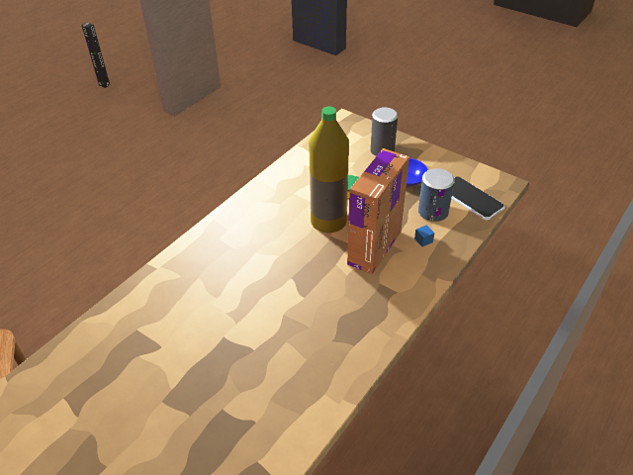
- what depth is the phone at x=476, y=199 at
Report lengths in metres. Round it.
- The range from the camera to the phone at x=476, y=199 is 1.6 m.
- Report the depth value at the bottle at x=328, y=173. Report lengths in metres. Round it.
- From the viewpoint of this photo, the bottle at x=328, y=173 is 1.4 m away.
- What's the depth of the can at x=383, y=130 in this frame in metres? Round it.
- The camera is separated from the can at x=383, y=130 by 1.6 m.
- Can you tell me which is farther away, point x=377, y=94 or point x=337, y=225?
- For point x=377, y=94 versus point x=337, y=225, the deeper object is point x=377, y=94.
- From the camera, how far is point x=427, y=236 in metres? Round it.
- As far as I can tell, point x=427, y=236 is 1.4 m from the camera.
- Say the depth of point x=375, y=194. Report lengths in metres. Round it.
- In camera coordinates, point x=375, y=194 has a depth of 1.2 m.
- What's the range from the camera to point x=343, y=161 in metres? Round it.
- The image puts point x=343, y=161 at a depth of 1.4 m.
